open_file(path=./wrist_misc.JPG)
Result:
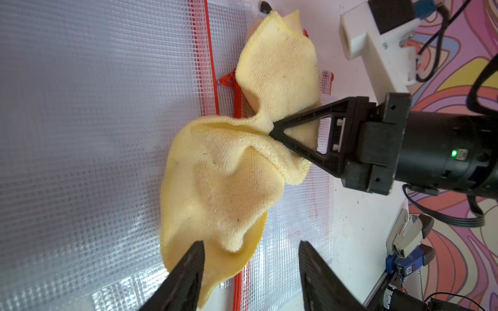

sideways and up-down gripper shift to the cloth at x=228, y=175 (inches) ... left by 0.7, then up by 0.3
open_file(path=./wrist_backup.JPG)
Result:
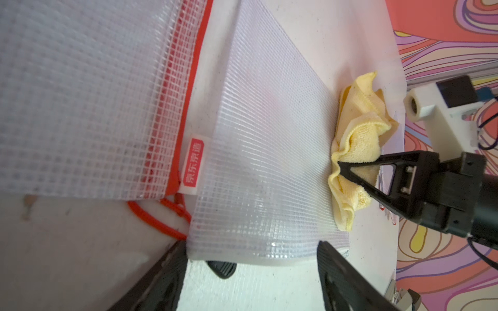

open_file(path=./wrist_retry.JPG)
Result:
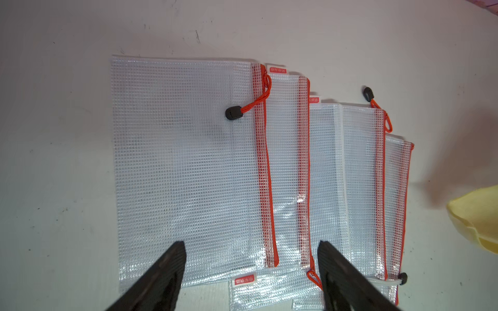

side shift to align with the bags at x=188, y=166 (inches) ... left by 2.8
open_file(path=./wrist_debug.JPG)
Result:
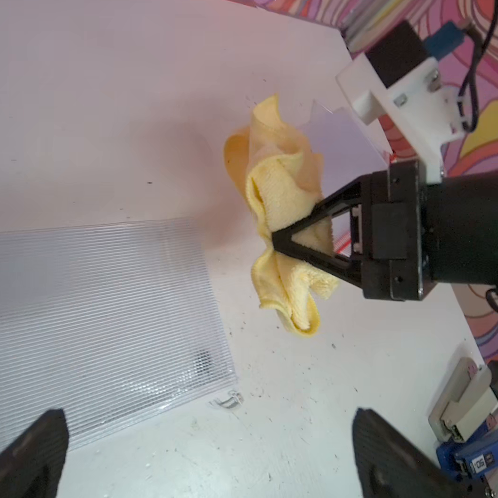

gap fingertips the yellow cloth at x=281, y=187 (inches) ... 6.1
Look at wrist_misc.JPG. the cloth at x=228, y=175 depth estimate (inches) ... 5.7
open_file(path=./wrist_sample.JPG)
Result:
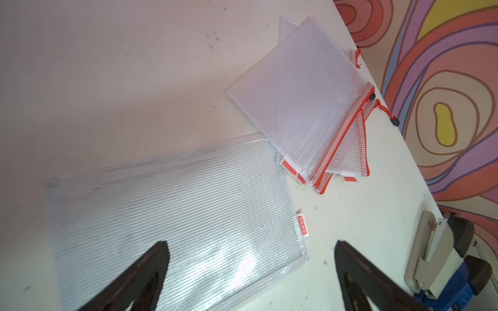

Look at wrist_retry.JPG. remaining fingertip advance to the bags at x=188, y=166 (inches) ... 4.5
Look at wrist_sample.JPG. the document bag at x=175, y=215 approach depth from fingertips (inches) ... 3.1
